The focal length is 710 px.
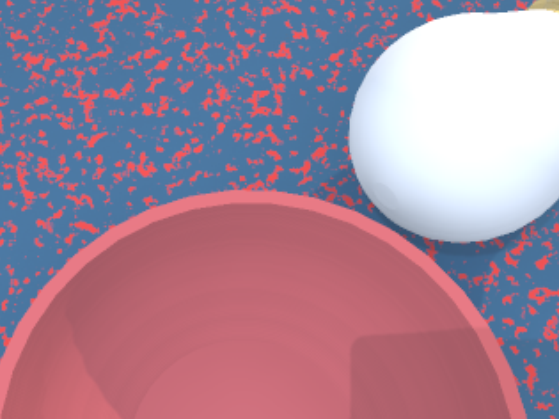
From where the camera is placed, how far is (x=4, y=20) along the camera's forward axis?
20.4 centimetres

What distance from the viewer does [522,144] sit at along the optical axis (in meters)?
0.149

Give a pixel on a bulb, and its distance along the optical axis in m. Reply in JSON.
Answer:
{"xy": [496, 103], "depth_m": 0.148}

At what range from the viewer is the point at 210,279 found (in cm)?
16.2

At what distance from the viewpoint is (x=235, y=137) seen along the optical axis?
19.6cm
